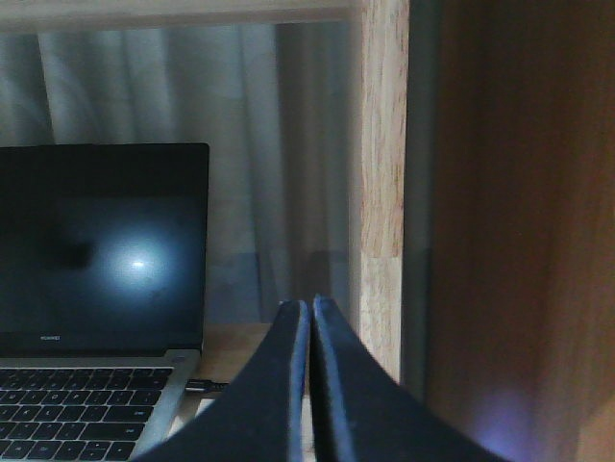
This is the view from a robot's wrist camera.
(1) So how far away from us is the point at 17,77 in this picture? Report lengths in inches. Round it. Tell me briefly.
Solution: 23 inches, roughly.
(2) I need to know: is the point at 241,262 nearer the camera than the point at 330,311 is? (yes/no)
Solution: no
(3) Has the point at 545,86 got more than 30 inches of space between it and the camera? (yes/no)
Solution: no
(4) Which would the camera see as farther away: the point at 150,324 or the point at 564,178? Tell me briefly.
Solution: Farther: the point at 150,324
